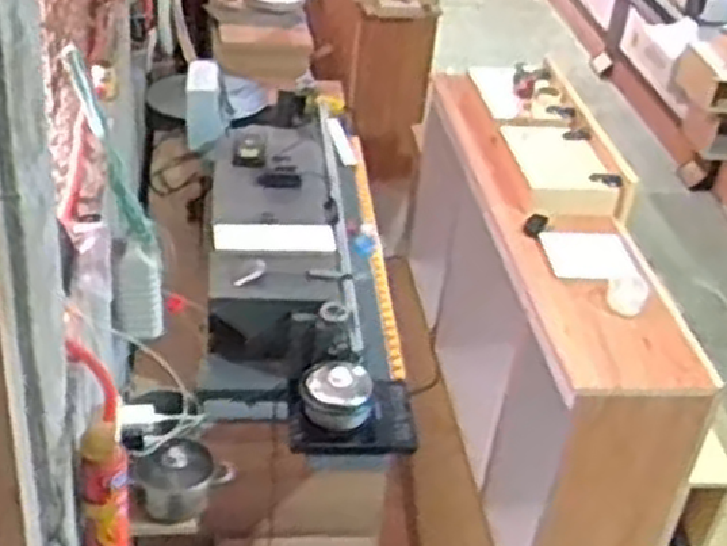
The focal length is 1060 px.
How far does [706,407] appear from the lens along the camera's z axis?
2.728 m

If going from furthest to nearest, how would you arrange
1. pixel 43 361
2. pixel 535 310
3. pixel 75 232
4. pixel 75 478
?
pixel 535 310, pixel 75 232, pixel 75 478, pixel 43 361

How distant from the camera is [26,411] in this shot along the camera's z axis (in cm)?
140.9

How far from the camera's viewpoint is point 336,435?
101.24 inches

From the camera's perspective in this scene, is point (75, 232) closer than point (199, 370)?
Yes

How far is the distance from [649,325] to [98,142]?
147.0 centimetres

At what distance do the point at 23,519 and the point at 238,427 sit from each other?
1.338m

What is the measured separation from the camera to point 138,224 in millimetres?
2383

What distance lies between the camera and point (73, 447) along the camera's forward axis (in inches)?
63.66

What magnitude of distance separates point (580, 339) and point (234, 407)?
89.5 centimetres

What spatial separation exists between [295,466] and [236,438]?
22.1cm

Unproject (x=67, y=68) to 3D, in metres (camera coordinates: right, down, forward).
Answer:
(-0.611, -0.421, 2.179)

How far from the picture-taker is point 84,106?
7.336 ft

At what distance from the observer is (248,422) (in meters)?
2.781

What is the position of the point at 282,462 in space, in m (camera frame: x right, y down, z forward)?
(-0.223, 0.519, 2.906)

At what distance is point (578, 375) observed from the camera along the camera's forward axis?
2642 mm

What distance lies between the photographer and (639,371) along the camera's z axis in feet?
8.583

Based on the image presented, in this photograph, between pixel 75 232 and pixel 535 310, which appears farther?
pixel 535 310

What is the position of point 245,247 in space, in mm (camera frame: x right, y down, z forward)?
(-307, -67, 2767)

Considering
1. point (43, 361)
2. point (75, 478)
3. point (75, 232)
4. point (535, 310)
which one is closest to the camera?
point (43, 361)

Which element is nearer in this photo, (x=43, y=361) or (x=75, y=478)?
(x=43, y=361)

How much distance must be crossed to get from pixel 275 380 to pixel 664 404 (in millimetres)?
971

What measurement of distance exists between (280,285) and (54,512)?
1.324 metres
